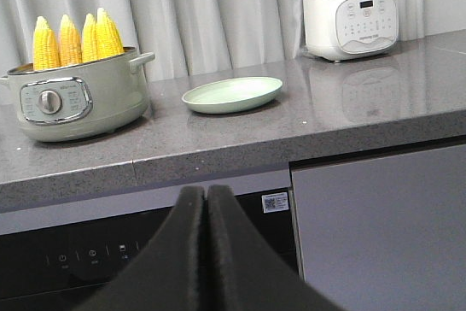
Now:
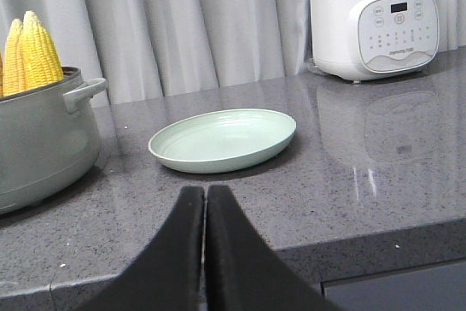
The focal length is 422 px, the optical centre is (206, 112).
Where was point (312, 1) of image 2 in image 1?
[304, 0]
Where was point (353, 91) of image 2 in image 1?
[334, 69]
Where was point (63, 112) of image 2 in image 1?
[128, 73]
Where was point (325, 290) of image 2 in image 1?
[290, 169]
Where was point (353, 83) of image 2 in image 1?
[334, 62]
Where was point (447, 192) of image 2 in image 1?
[367, 115]
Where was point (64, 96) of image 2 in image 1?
[129, 62]
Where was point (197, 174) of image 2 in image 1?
[215, 114]
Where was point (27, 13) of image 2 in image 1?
[100, 9]
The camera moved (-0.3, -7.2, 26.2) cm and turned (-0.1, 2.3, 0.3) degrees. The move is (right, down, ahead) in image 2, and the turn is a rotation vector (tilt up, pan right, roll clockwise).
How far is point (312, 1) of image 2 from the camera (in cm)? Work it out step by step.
Same point in image 1: (304, 0)
Lens distortion: small
With the camera's turn undone = (304, 0) rotated by (0.1, -2.3, -0.3) degrees = (286, 0)
Disparity in x = 286 - 312 = -26 px
Pixels from centre = 286 - 206 = 80 px
Depth = (focal length · move right - pixels from centre · move ahead) / disparity = (422 · (-0.3) - 80 · 26.2) / (-26) = (-126.6 - 2096) / (-26) = -2222.6 / (-26) = 85.5 cm
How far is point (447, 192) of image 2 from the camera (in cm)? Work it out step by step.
Same point in image 1: (367, 115)
Lens distortion: small
With the camera's turn undone = (367, 115) rotated by (0.1, -2.3, -0.3) degrees = (348, 113)
Disparity in x = 348 - 447 = -99 px
Pixels from centre = 348 - 206 = 142 px
Depth = (focal length · move right - pixels from centre · move ahead) / disparity = (422 · (-0.3) - 142 · 26.2) / (-99) = (-126.6 - 3720.4) / (-99) = -3847 / (-99) = 38.9 cm
